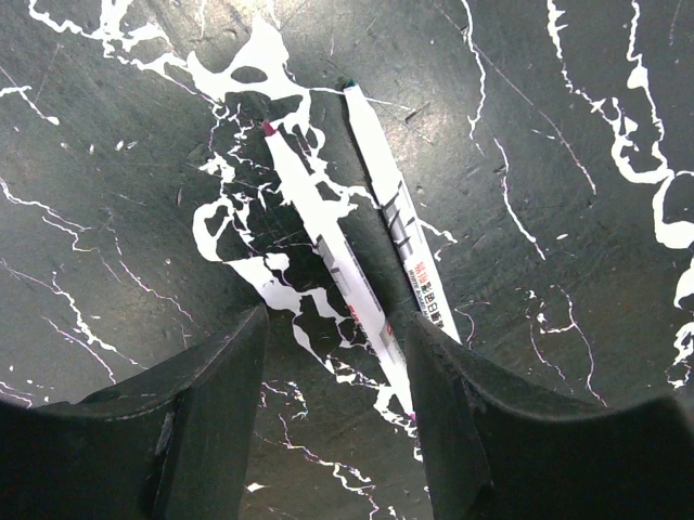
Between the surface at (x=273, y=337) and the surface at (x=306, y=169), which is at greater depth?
Probably the surface at (x=273, y=337).
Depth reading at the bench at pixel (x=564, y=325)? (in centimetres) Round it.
18 cm.
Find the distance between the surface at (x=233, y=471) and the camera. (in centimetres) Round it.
Somewhere near 11 cm.
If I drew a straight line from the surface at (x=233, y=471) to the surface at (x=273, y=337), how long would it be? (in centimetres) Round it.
It comes to 6 cm.
